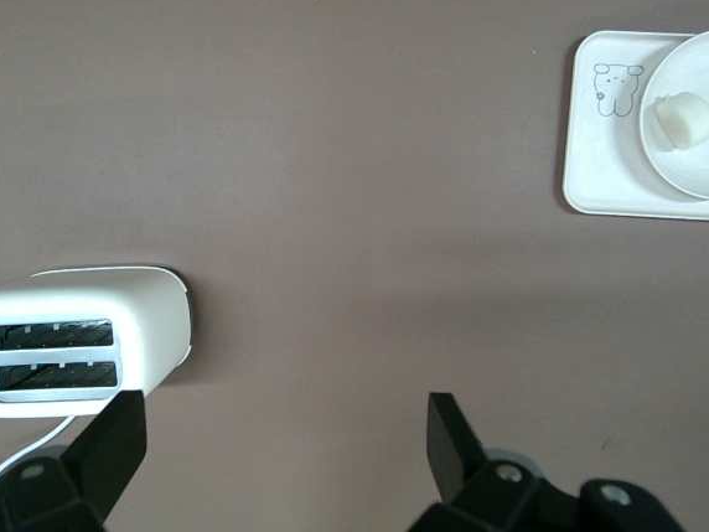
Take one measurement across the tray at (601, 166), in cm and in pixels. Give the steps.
Actual size ≈ 22.6 cm
Edges: (635, 215), (640, 32)
Size in pixels = sqrt((640 - 635)^2 + (215 - 32)^2) = 183 px
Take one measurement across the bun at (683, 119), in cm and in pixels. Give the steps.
Actual size ≈ 6.6 cm
Edges: (677, 95), (690, 146)
Size in pixels = sqrt((690 - 677)^2 + (146 - 95)^2) = 53 px
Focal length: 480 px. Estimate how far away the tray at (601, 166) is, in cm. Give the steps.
Depth = focal length * actual size / size in pixels = 480 * 22.6 / 183 = 59.3 cm
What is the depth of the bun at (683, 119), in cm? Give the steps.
Depth = focal length * actual size / size in pixels = 480 * 6.6 / 53 = 59.8 cm
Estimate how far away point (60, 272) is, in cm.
61.3
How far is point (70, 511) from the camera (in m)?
0.085
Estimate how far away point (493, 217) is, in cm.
61.0
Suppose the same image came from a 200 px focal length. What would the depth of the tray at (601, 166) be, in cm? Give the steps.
Depth = focal length * actual size / size in pixels = 200 * 22.6 / 183 = 24.7 cm
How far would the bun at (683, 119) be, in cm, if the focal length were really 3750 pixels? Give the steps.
Depth = focal length * actual size / size in pixels = 3750 * 6.6 / 53 = 467.0 cm
